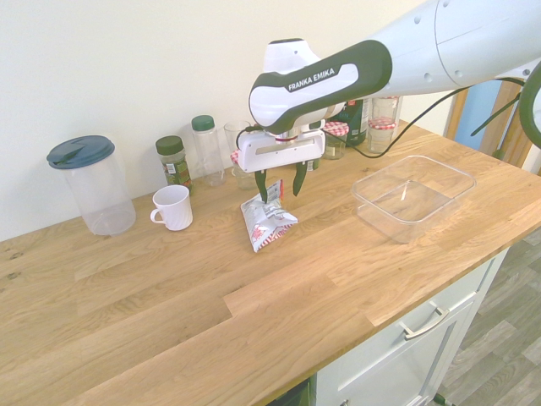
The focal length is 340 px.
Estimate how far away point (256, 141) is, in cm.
68.1
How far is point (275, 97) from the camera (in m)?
0.504
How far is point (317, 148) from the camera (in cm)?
75.0
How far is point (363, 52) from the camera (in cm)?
39.6
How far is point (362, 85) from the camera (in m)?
0.410
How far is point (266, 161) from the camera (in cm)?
71.7
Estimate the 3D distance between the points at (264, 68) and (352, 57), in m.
0.259
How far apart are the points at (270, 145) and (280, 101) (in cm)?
20.3
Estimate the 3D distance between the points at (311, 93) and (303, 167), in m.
0.321
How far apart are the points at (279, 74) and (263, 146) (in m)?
0.195
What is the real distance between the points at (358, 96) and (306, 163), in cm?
34.9
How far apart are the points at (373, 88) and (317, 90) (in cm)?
7.9
